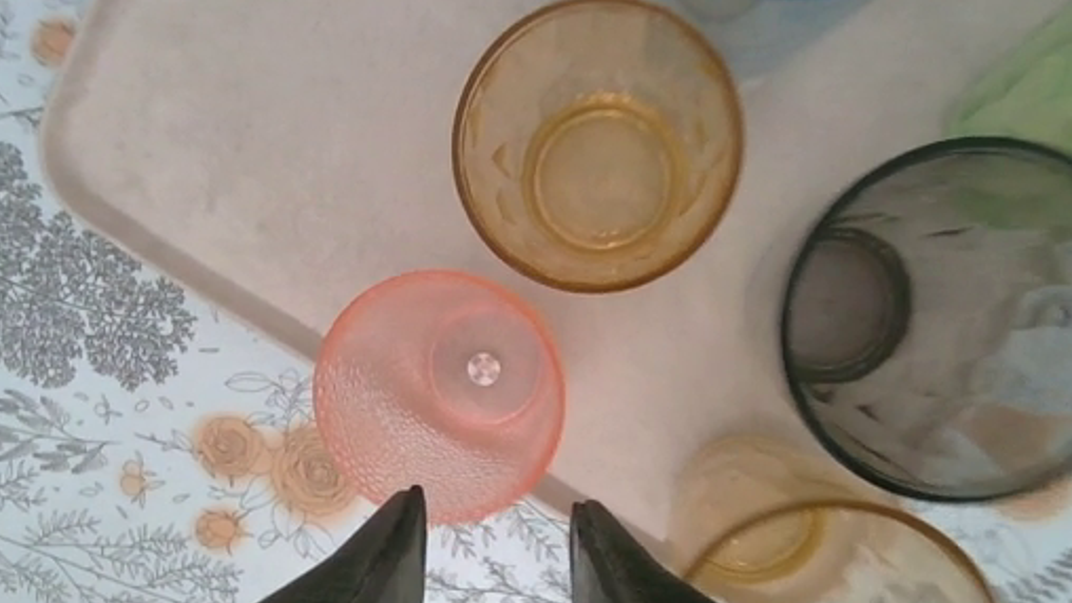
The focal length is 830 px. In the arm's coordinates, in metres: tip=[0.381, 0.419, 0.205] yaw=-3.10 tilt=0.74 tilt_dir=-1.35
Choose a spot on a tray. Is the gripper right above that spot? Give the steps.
Tray: at (245, 125)
Where the gripper would land: (554, 428)
Gap right in the image ~ -0.139 m
Gap up in the image ~ 0.108 m
Image right, in the arm's axes = (cos(yaw), sin(yaw)) = (cos(-3.10), sin(-3.10)) = (-0.999, -0.042)
Image up, in the arm's axes = (-sin(yaw), cos(yaw)) = (0.042, -0.999)
Move = gap right * image right + gap up * image up = -0.139 * (-0.999, -0.042) + 0.108 * (0.042, -0.999) = (0.143, -0.102) m
New position = tip + move = (0.381, 0.419) + (0.143, -0.102) = (0.524, 0.317) m
Distance to move = sqrt(0.143**2 + (-0.102)**2) = 0.176 m
Lined up (within 0.02 m)? 0.176 >= 0.02, so no
